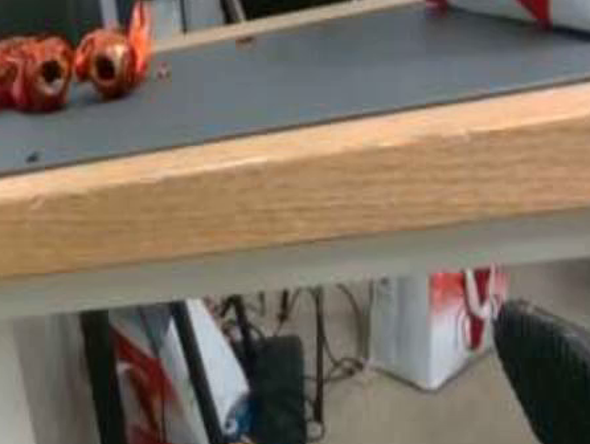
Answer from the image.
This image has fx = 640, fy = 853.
From where this photo was taken, how far away is the point at (x=434, y=324)? Answer in a sentence. Answer: In this image, the depth of the point at (x=434, y=324) is roughly 1566 mm.
Compute the depth of the point at (x=364, y=27) in camera coordinates. Answer in a sentence. Answer: The point at (x=364, y=27) lies at roughly 469 mm from the camera.
How far do you reckon the point at (x=69, y=4) is from the point at (x=434, y=324)? Answer in a sentence. Answer: The segment joining the point at (x=69, y=4) and the point at (x=434, y=324) has a length of 1078 mm.
